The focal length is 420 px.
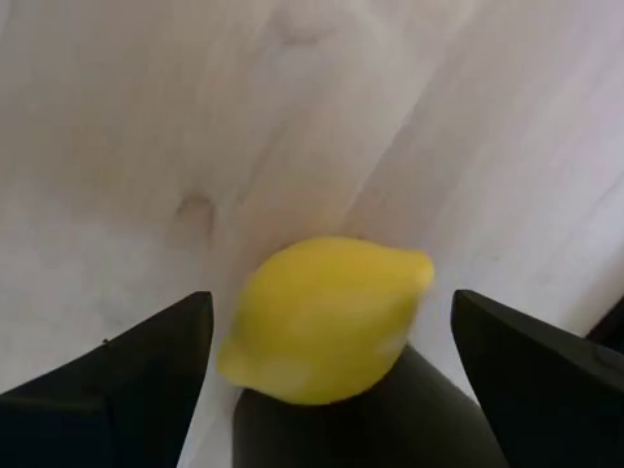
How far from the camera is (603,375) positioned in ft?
0.212

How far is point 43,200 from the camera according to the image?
0.095 m

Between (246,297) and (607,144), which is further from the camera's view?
(607,144)

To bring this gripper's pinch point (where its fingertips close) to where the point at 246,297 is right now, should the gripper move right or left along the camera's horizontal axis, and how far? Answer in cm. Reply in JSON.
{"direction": "left", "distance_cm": 2.2}

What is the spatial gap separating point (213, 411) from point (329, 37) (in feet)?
0.410

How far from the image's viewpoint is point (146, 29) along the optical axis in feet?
0.284

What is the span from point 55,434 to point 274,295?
0.205 ft

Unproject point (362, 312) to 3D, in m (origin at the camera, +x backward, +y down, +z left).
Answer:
(-0.102, 0.019, -0.012)

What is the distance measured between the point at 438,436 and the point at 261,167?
0.263 feet

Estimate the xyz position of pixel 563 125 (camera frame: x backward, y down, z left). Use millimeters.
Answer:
(-140, -35, -81)

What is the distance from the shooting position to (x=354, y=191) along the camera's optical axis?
0.408 ft

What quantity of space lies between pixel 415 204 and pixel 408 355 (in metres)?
0.048

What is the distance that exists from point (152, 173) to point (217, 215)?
0.066 feet

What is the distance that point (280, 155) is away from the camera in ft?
0.363

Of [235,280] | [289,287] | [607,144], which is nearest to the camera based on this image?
[289,287]

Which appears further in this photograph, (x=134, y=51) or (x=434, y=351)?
(x=434, y=351)

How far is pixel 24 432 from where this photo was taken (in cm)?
4.0

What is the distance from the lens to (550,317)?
0.193m

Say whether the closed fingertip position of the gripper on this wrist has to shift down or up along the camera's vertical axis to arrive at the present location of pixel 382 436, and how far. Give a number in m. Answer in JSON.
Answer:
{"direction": "down", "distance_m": 0.030}

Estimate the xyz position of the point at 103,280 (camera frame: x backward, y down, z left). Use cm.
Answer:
(-11.0, 1.2, 5.6)

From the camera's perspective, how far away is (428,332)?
0.551ft

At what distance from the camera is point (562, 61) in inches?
5.04

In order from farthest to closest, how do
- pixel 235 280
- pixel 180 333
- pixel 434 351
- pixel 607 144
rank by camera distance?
pixel 434 351, pixel 607 144, pixel 235 280, pixel 180 333

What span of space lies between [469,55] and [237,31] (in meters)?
0.064

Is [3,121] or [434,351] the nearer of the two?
[3,121]

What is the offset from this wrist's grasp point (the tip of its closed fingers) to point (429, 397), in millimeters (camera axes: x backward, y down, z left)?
(-8, 25, -27)

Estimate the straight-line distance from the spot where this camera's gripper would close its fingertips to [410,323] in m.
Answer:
0.021
